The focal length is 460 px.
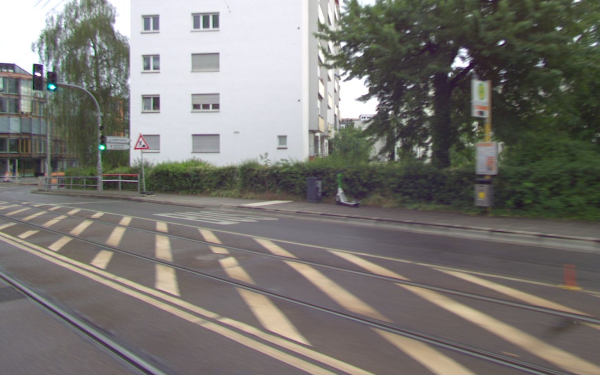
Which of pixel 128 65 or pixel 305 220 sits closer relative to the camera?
pixel 305 220

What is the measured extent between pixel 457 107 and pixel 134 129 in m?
23.2

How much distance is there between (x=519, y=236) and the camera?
30.1 feet

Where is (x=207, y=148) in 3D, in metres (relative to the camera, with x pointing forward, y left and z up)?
(31.80, 6.44, 2.67)

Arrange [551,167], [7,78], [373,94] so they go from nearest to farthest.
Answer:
1. [551,167]
2. [373,94]
3. [7,78]

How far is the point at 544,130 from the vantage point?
15.0 m

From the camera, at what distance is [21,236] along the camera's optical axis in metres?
10.6

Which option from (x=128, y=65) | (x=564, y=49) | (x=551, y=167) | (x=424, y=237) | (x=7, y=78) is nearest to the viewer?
(x=424, y=237)

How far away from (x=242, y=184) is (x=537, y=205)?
12.0 meters

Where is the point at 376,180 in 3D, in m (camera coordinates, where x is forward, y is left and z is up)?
(15.05, -2.54, 0.22)

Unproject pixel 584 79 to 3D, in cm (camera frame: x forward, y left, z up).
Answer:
(1328, -857, 317)

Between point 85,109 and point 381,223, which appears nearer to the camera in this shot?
point 381,223

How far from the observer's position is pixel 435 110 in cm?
1533

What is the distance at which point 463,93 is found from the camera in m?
16.5

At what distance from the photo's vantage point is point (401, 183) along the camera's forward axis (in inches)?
558

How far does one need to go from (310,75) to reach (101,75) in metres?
18.1

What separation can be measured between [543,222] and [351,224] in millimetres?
4788

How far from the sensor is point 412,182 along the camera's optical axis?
1401 cm

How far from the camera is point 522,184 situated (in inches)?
471

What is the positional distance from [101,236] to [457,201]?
9499mm

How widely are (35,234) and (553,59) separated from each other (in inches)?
619

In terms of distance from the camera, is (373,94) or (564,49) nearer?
(564,49)

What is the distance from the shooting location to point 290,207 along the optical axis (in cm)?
1569
